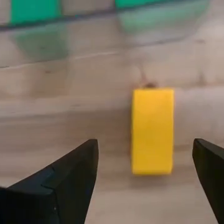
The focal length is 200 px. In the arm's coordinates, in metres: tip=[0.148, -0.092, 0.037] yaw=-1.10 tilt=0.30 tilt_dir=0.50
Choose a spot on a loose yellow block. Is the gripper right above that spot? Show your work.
Loose yellow block: pixel (153, 130)
Where the gripper would land: (144, 136)
Offset right in the image ≈ 0.006 m
Offset up in the image ≈ 0.004 m
Image right, in the arm's axes = (cos(yaw), sin(yaw)) = (cos(-1.10), sin(-1.10)) = (0.454, -0.891)
Image up, in the arm's axes = (-sin(yaw), cos(yaw)) = (0.891, 0.454)
Move = offset right * image right + offset up * image up = 0.006 * (0.454, -0.891) + 0.004 * (0.891, 0.454) = (0.006, -0.004) m
New position = tip + move = (0.148, -0.092) + (0.006, -0.004) = (0.154, -0.096) m
Length of the move = sqrt(0.006^2 + (-0.004)^2) = 0.007 m
Lined up (within 0.02 m)? 0.007 < 0.02, so yes
